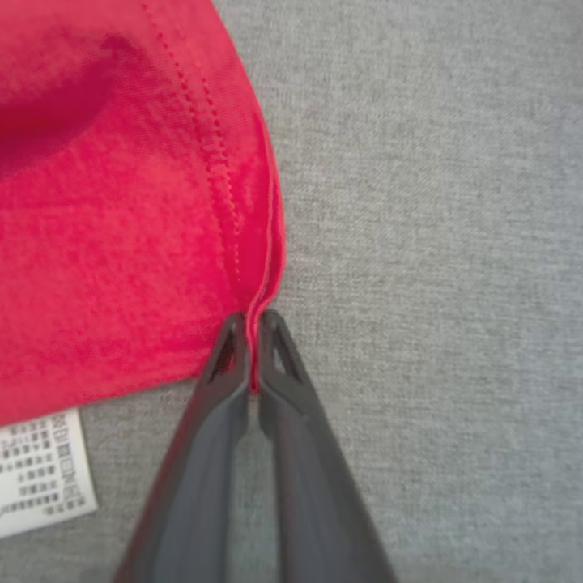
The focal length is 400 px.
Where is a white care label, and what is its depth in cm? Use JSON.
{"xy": [29, 474], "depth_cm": 8.9}
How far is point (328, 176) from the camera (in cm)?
10.8
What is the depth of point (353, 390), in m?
0.097
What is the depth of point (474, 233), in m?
0.108
